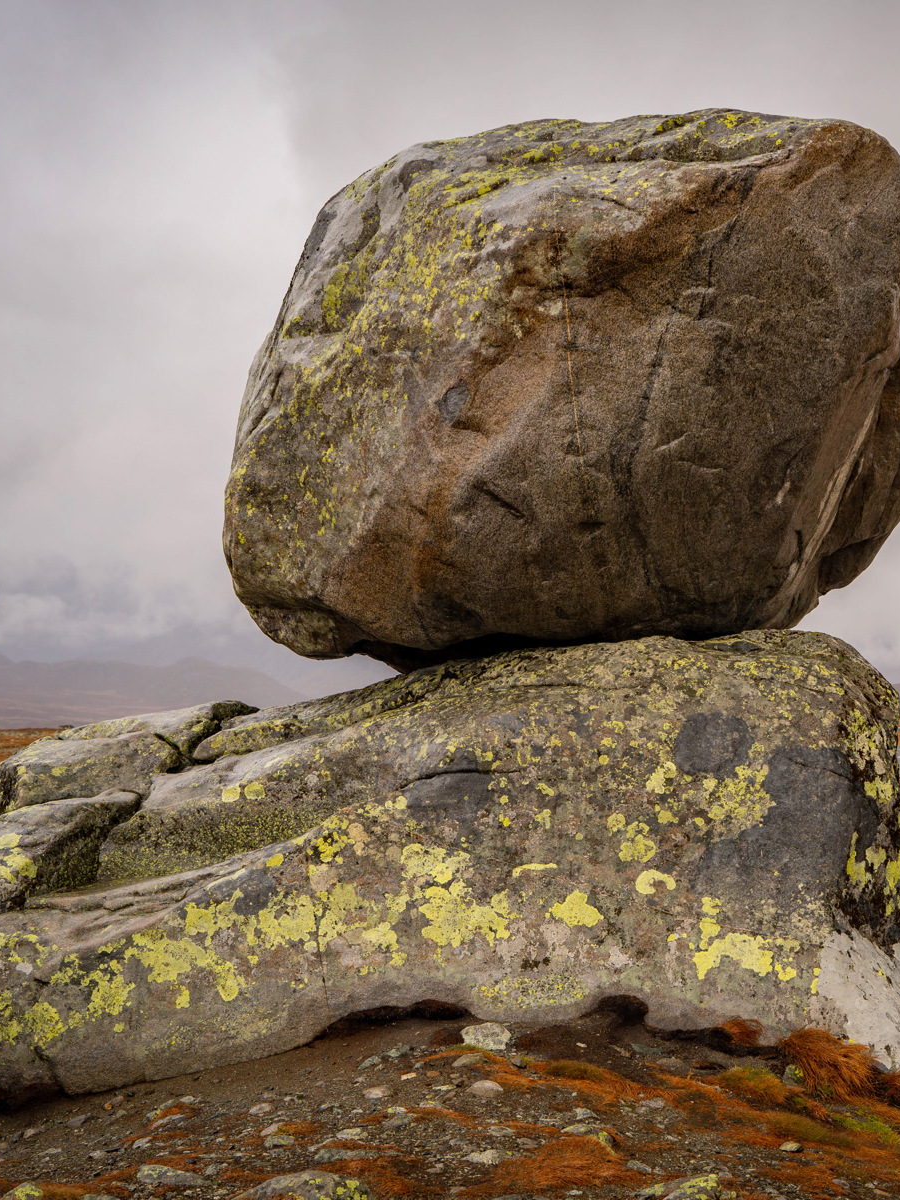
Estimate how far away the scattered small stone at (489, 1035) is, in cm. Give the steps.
Edge pixels: (460, 1033), (512, 1037)
Physical size ≈ 38.6 cm
Apparent size = sqrt((512 - 460)^2 + (1037 - 1033)^2) = 52 px
Focal length ≈ 890 px
Distance from the camera = focal length * physical size / apparent size = 890 * 38.6 / 52 = 660.7 cm
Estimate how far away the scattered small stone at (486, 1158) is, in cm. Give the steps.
Edge pixels: (464, 1160), (506, 1152)
Physical size ≈ 22.1 cm
Apparent size = sqrt((506 - 464)^2 + (1160 - 1152)^2) = 43 px
Distance from the camera = focal length * physical size / apparent size = 890 * 22.1 / 43 = 457.4 cm
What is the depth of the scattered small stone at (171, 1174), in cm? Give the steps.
Edge pixels: (136, 1174), (203, 1178)
Physical size ≈ 34.8 cm
Apparent size = sqrt((203 - 136)^2 + (1178 - 1174)^2) = 67 px
Distance from the camera = focal length * physical size / apparent size = 890 * 34.8 / 67 = 462.3 cm
